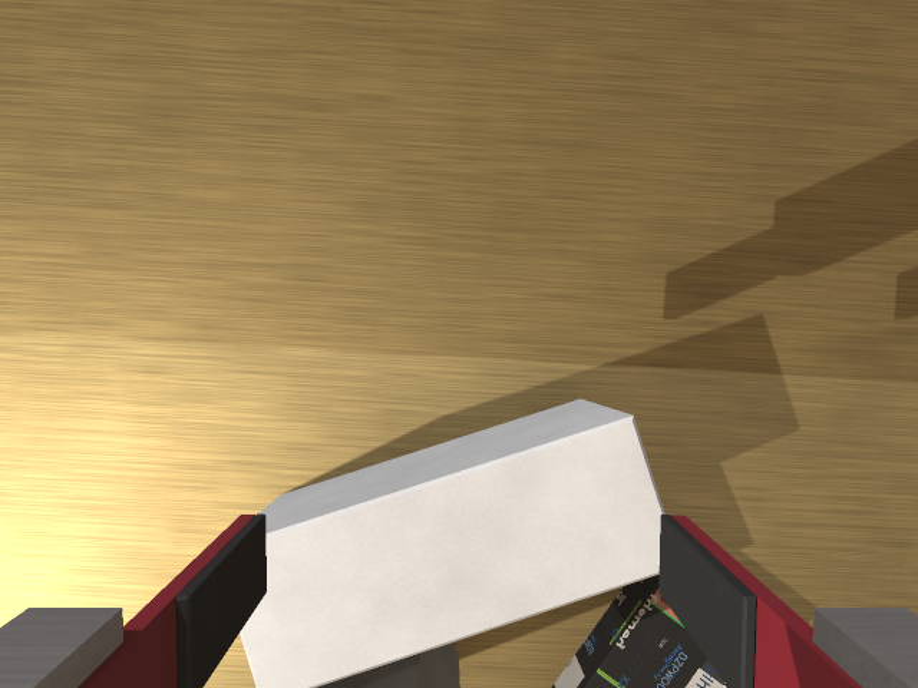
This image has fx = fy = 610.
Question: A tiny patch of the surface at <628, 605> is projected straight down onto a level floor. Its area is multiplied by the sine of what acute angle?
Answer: 0 degrees.

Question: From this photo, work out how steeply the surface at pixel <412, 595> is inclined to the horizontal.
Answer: 0 degrees.

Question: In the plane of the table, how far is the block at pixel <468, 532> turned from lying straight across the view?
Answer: 18 degrees.

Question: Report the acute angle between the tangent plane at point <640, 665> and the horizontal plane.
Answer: 0 degrees.

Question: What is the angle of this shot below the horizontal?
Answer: 88 degrees.

